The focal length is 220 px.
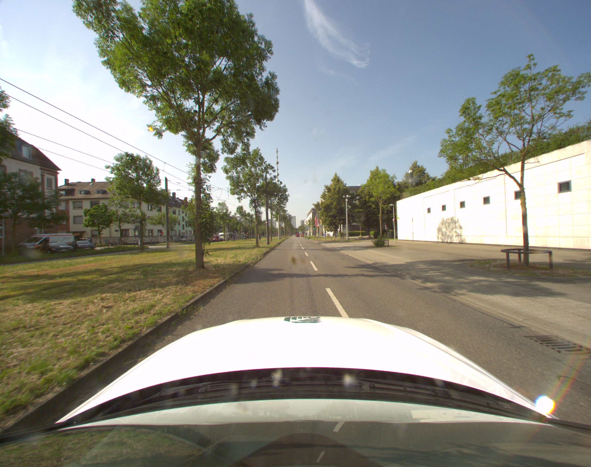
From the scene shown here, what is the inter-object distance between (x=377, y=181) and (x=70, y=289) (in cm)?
2106

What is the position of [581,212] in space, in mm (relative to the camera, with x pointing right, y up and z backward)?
(14752, 1050, -11219)

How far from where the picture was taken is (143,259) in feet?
45.5

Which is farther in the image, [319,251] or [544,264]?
[319,251]

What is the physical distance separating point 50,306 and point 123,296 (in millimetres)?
1132

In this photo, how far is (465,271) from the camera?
7594 millimetres

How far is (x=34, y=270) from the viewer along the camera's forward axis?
34.3 ft

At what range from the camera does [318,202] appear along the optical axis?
129 feet

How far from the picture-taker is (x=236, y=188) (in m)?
19.1

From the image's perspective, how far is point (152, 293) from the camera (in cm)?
525

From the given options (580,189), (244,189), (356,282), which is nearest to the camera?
(356,282)

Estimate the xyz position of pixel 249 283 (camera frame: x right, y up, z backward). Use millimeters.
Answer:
(-1384, -1517, -6855)

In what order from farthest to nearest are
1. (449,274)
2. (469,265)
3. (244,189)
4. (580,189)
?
(244,189), (580,189), (469,265), (449,274)

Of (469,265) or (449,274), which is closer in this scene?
(449,274)

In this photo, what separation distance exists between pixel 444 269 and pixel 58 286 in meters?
12.5

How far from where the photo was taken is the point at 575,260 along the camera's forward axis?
841 centimetres

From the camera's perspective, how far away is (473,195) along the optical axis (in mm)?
17952

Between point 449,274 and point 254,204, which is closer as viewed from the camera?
point 449,274

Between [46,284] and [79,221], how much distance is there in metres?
57.7

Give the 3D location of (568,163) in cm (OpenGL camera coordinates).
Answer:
(1465, 372, -1165)

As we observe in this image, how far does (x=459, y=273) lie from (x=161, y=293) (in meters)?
8.93

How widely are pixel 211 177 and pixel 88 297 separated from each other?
5118mm

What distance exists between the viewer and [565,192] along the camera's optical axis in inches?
465
